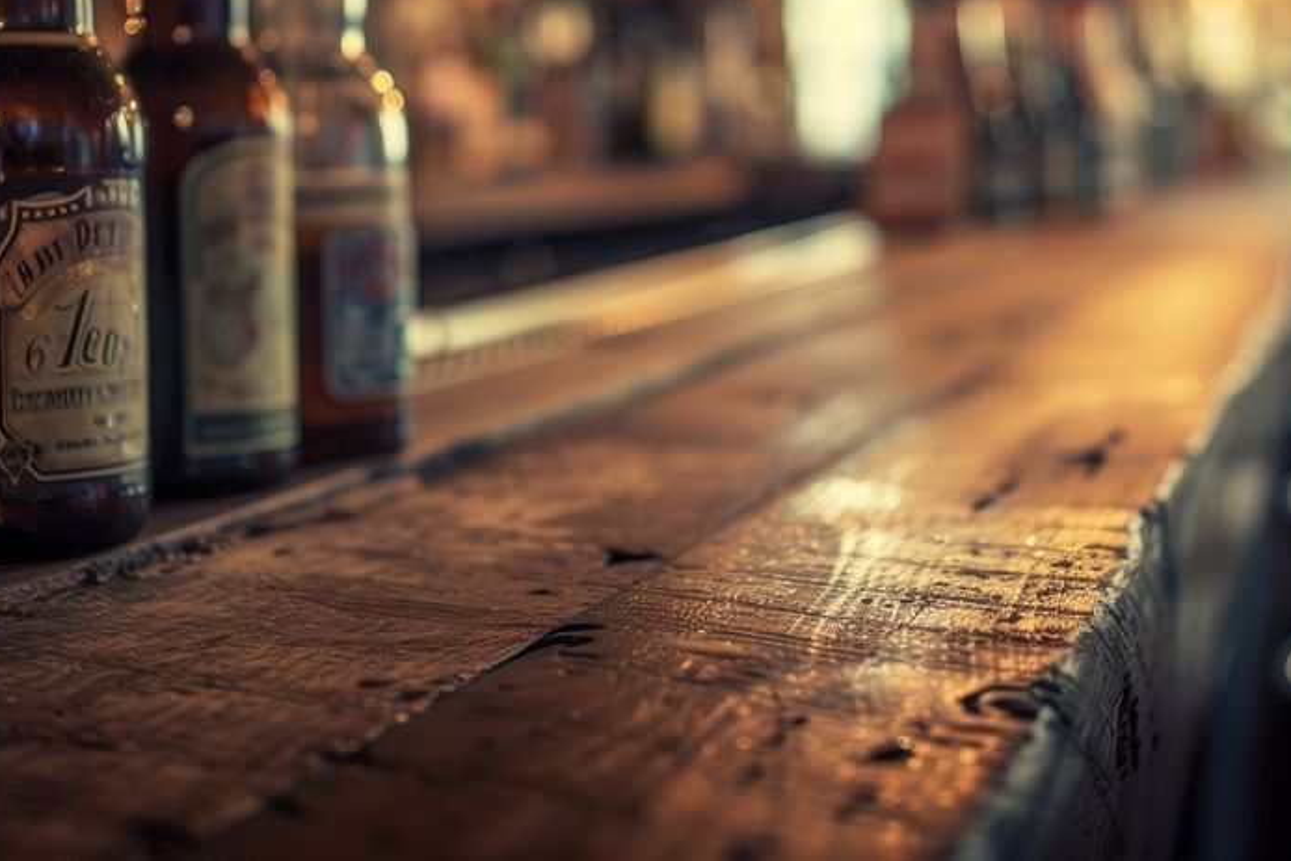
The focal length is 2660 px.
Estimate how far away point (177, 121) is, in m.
0.760
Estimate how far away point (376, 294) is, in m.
0.812
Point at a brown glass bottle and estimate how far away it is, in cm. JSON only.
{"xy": [19, 190], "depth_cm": 67.6}
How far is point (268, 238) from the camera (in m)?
0.761
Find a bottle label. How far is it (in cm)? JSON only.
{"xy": [240, 298], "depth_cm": 75.5}
